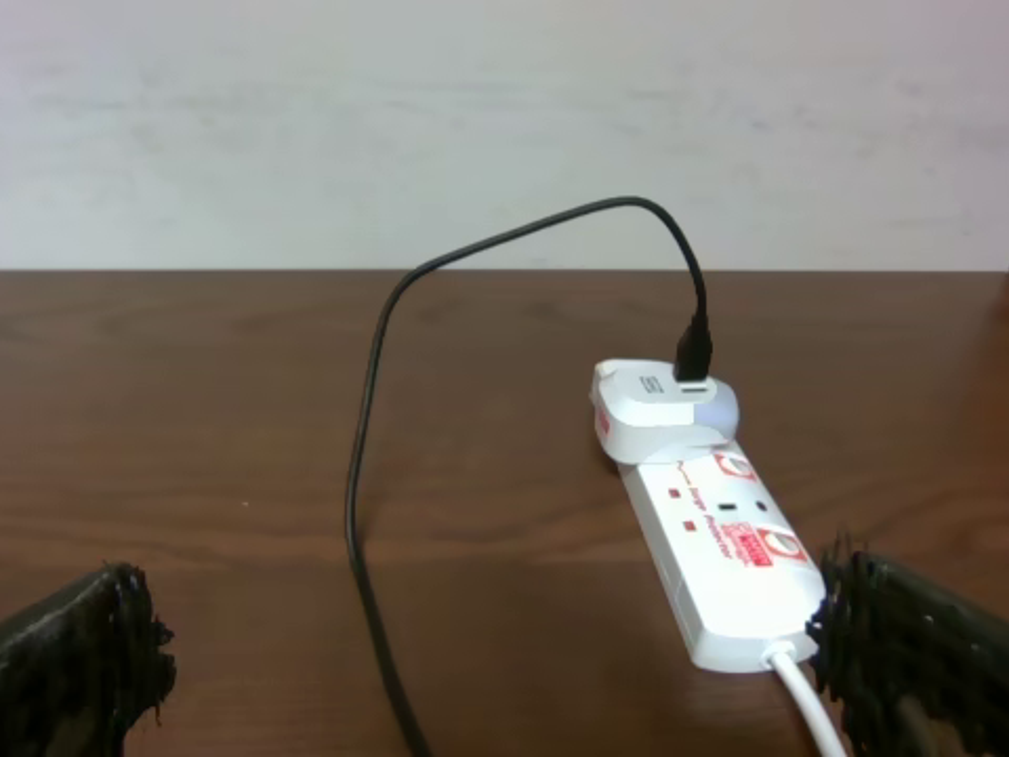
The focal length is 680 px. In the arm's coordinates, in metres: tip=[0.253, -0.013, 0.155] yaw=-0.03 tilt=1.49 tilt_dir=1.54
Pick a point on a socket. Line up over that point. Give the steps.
Socket: at (715, 535)
Where the gripper would land: below the image
Gap right in the image ~ 0.106 m
Gap up in the image ~ 0.167 m
Image right, in the arm's axes = (cos(yaw), sin(yaw)) = (cos(-0.03), sin(-0.03)) = (1.000, -0.030)
Image up, in the arm's axes = (-sin(yaw), cos(yaw)) = (0.030, 1.000)
Move = gap right * image right + gap up * image up = 0.106 * (1.000, -0.030) + 0.167 * (0.030, 1.000) = (0.111, 0.164) m
Goal = tip + move = (0.253, -0.013) + (0.111, 0.164) = (0.364, 0.151) m
Length of the move = sqrt(0.111**2 + 0.164**2) = 0.198 m
Lined up to begin with (within 0.02 m)? 0.198 >= 0.02, so no
